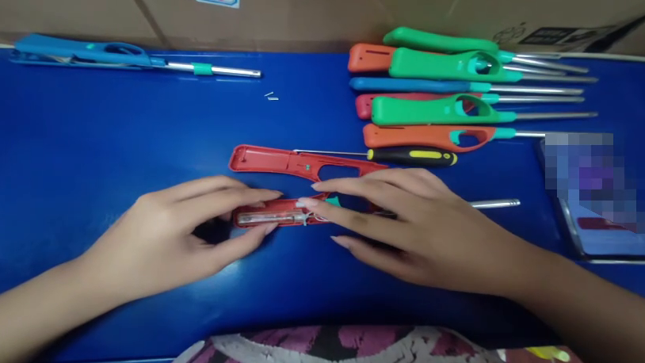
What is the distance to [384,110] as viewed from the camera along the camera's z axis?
248mm

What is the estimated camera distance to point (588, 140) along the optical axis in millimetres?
304

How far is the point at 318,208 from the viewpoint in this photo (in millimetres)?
196

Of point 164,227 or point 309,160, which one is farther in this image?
point 309,160

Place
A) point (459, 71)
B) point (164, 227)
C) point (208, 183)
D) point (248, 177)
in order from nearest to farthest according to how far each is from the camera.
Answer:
point (164, 227) < point (208, 183) < point (248, 177) < point (459, 71)

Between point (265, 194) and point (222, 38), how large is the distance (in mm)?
237

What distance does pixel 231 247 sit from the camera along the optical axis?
182 mm

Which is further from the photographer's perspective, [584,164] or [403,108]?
[584,164]

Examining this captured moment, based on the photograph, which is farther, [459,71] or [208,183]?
[459,71]

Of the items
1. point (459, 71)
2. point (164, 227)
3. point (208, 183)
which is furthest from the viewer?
point (459, 71)

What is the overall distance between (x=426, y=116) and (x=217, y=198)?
220 mm

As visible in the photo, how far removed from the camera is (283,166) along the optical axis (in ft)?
0.801

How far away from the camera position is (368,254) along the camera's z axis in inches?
7.92

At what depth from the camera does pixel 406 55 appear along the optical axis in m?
0.261

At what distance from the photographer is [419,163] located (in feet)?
0.839

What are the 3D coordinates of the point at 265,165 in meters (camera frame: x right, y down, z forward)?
(-0.056, -0.021, 0.243)

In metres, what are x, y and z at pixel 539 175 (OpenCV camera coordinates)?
(0.230, -0.010, 0.304)

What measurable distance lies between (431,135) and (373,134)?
0.061 m

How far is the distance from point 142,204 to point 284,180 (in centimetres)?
12.3

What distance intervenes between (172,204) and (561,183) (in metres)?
0.380

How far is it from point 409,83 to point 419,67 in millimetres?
22

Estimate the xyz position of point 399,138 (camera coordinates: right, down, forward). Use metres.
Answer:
(0.076, -0.057, 0.262)

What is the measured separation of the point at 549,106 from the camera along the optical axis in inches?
12.42
